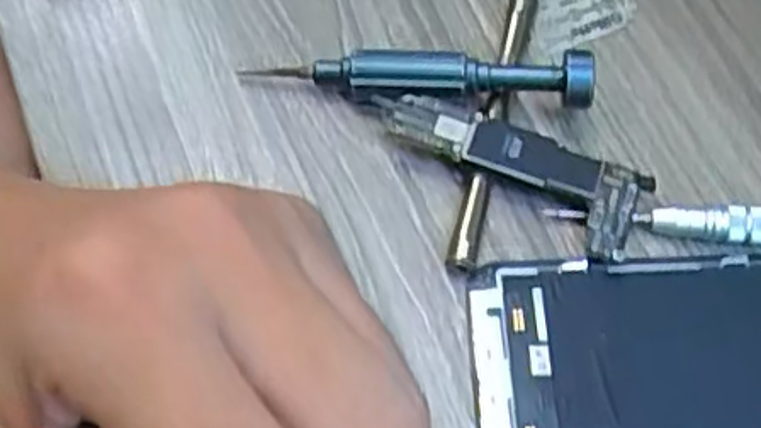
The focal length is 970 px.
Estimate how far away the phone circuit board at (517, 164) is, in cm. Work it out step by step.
Edges: (373, 101), (638, 203)
Actual span parallel to the image plane ~ 8.1 cm
Apparent span = sqrt((638 - 373)**2 + (203 - 101)**2) = 284 px
Distance from the camera = focal length * actual span / apparent span = 970 * 8.1 / 284 = 27.7 cm
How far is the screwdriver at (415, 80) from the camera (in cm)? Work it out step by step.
Edges: (237, 73), (596, 73)
Actual span parallel to the image plane ~ 10.7 cm
Apparent span = 596 - 237 = 359 px
Distance from the camera = focal length * actual span / apparent span = 970 * 10.7 / 359 = 28.9 cm
